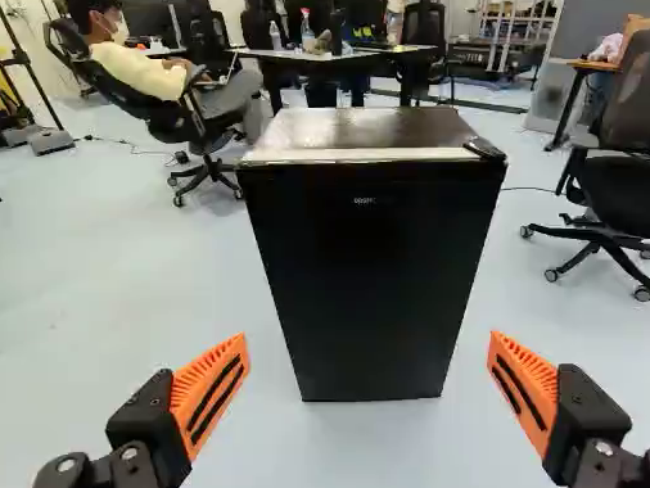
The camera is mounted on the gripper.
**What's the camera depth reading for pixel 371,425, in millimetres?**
892

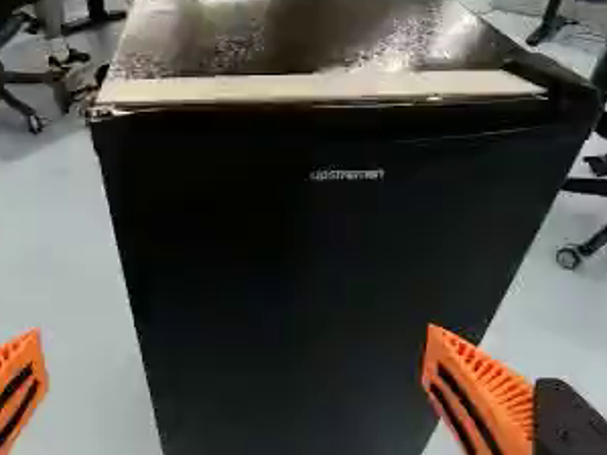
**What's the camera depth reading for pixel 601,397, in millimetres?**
1186

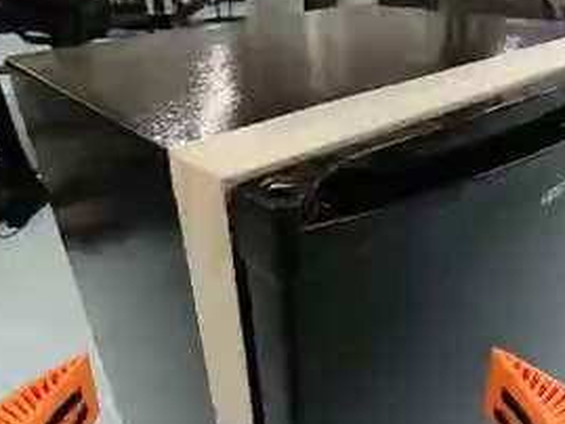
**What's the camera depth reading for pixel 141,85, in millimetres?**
346

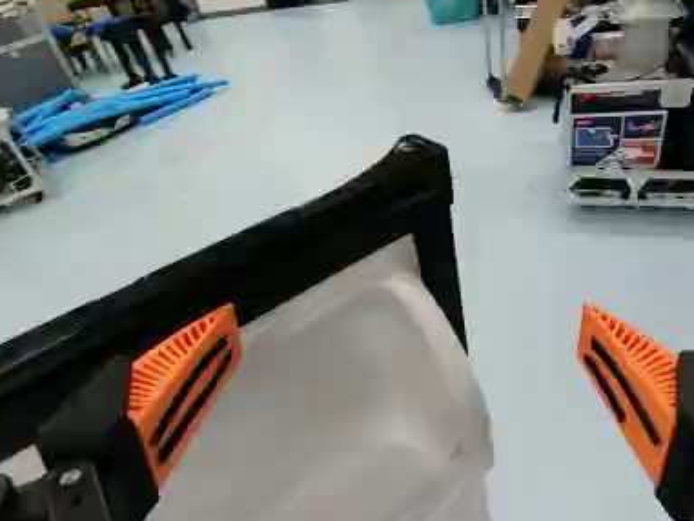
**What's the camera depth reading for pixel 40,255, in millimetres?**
2079

